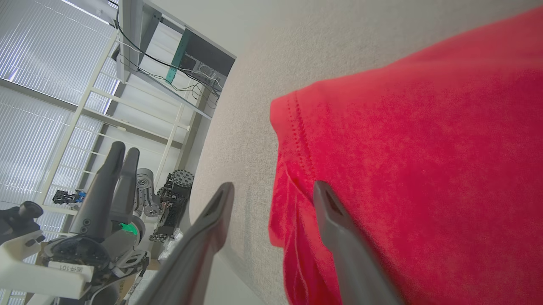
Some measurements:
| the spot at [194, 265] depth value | 0.066 metres |
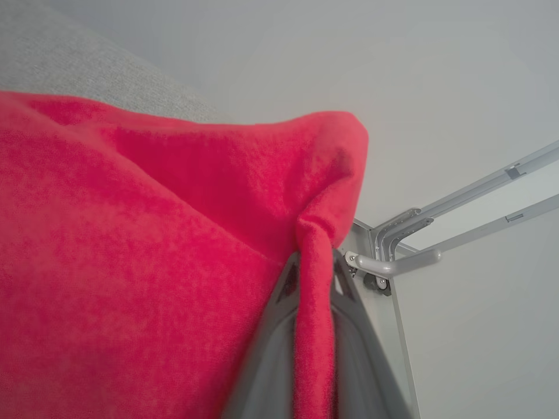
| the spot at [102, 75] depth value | 0.229 metres |
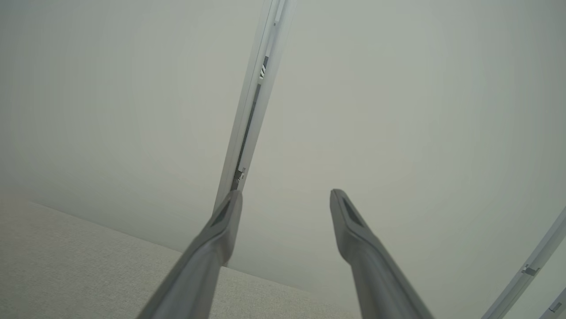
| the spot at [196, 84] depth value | 0.537 metres |
